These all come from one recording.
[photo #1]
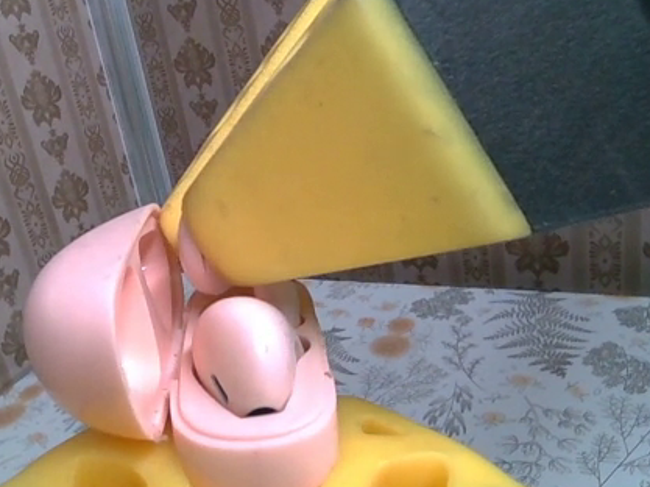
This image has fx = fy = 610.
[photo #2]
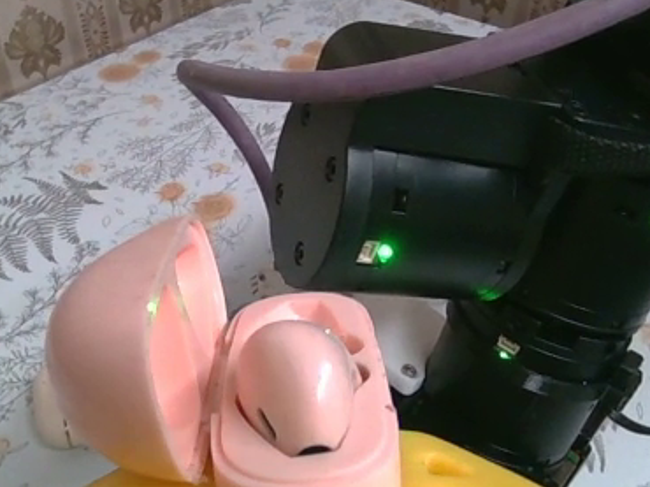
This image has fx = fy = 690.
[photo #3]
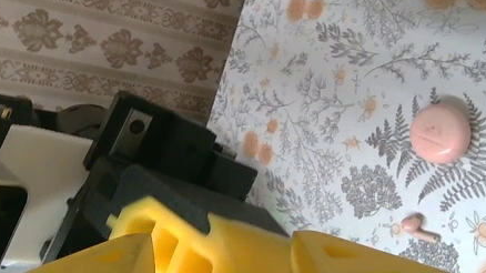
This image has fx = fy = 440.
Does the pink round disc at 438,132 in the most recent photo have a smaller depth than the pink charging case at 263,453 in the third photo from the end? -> No.
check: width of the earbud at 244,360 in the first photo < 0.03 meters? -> Yes.
